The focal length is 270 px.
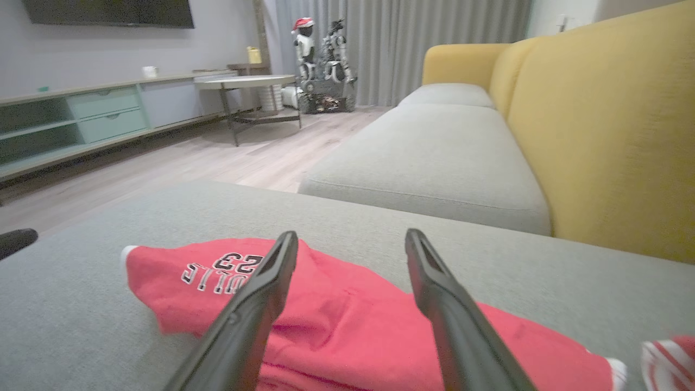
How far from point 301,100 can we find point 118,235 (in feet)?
10.65

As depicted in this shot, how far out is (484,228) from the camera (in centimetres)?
37.8

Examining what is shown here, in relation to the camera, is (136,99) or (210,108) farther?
(210,108)

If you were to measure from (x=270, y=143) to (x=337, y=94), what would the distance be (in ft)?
5.04

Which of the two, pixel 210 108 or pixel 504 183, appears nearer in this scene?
pixel 504 183

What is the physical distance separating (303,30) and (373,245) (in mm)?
3809

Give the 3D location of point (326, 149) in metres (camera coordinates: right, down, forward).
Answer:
(-0.163, -0.506, 1.978)

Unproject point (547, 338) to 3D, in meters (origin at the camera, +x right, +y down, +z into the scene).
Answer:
(0.147, 0.089, 0.193)

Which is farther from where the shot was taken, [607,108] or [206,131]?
[206,131]

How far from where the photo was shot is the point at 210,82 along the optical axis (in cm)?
191.6

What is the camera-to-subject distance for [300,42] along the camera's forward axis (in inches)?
130.24

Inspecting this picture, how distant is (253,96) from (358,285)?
355.8 cm

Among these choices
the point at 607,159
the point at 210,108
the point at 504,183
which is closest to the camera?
the point at 607,159

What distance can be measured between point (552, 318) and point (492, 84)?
92.31 inches

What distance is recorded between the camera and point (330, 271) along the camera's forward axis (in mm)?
249

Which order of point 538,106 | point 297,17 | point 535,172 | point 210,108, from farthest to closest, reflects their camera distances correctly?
point 297,17, point 210,108, point 538,106, point 535,172

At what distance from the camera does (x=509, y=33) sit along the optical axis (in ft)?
9.18

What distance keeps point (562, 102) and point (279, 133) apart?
85.15 inches

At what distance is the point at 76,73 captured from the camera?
1728 mm

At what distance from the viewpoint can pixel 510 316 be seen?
0.22 m

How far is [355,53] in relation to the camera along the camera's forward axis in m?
3.42

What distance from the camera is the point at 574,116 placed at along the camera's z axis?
53.2 centimetres

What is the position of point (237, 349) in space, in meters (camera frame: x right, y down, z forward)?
(-0.026, 0.031, 0.063)
